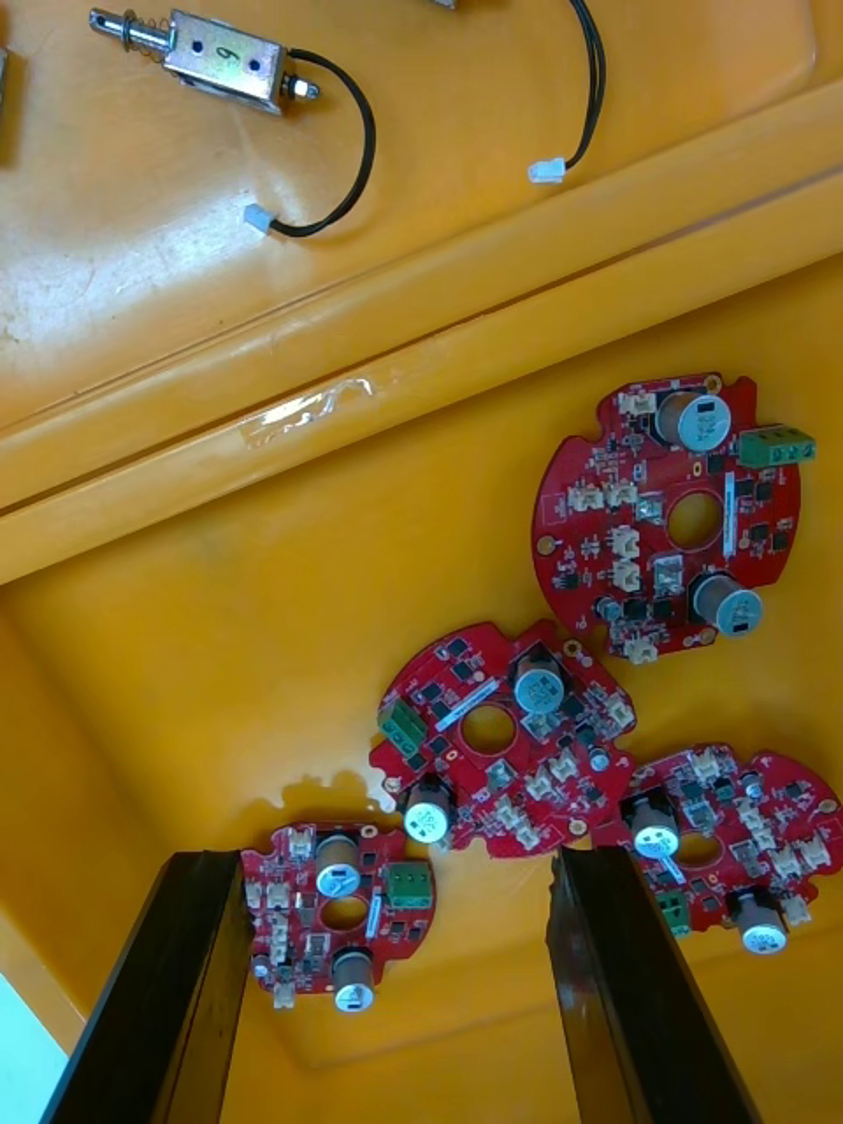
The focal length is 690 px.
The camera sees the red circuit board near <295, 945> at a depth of 27.8 centimeters.
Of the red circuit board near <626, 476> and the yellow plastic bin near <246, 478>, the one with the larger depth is the red circuit board.
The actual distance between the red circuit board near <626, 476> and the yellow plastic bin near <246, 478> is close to 11.6 centimeters.
